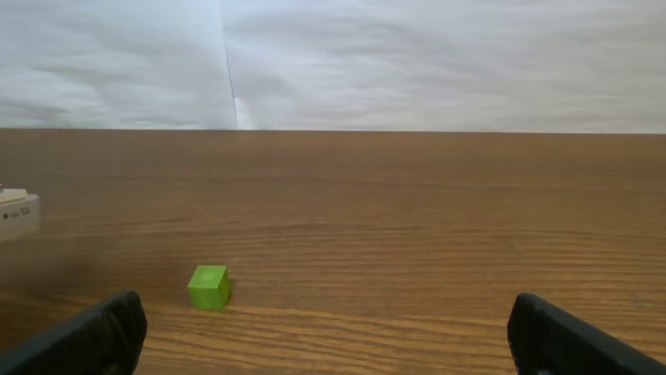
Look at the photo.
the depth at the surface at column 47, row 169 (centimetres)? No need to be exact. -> roughly 55 cm
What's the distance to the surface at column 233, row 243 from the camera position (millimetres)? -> roughly 392 mm
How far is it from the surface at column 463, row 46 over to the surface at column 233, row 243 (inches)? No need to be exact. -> roughly 17 in
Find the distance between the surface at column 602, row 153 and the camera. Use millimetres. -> roughly 546 mm
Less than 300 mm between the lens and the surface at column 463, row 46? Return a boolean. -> false
